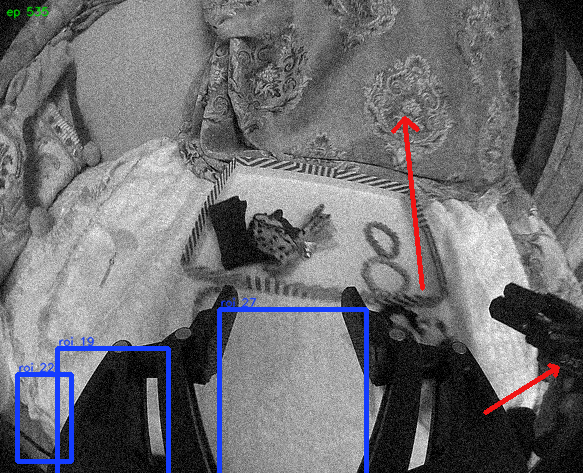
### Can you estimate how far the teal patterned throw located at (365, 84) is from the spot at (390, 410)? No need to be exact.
Approx. 48 cm.

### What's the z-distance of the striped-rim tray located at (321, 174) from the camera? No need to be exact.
Approx. 38 cm.

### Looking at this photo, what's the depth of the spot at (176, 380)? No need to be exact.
Approx. 5 cm.

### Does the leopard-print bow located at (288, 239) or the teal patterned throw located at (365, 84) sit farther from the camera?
The teal patterned throw.

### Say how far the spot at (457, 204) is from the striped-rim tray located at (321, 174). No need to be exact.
Approx. 31 cm.

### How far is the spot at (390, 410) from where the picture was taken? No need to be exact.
Approx. 4 cm.

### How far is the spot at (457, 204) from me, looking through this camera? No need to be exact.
Approx. 38 cm.

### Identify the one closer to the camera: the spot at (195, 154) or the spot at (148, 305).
The spot at (148, 305).

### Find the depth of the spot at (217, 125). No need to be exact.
Approx. 37 cm.

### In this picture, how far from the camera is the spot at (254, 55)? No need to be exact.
Approx. 31 cm.

